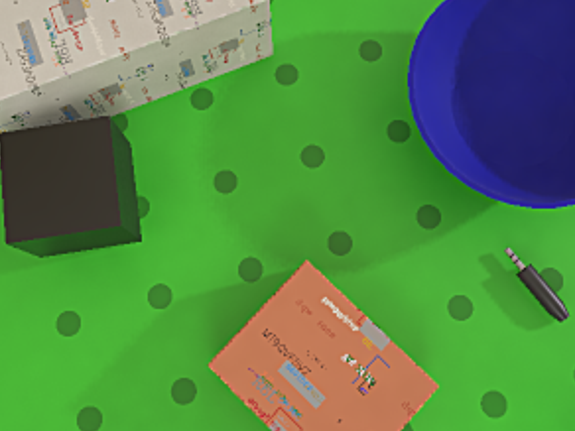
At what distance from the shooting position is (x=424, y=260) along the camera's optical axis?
44.3 cm

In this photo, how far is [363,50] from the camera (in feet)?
1.519

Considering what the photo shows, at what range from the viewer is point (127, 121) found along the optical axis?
0.457 meters

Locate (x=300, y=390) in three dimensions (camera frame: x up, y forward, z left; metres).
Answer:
(-0.084, 0.403, -0.006)

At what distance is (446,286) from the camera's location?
1.445ft

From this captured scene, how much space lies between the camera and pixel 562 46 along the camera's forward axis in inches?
17.70

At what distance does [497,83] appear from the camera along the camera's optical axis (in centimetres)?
45.5

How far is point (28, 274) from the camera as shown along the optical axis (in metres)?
0.443

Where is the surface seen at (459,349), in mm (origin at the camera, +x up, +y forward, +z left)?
(-69, 435, -90)

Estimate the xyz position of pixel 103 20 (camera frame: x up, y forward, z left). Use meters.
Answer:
(0.095, 0.385, 0.090)

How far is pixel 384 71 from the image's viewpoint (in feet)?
1.512

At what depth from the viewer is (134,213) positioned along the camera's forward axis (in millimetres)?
434
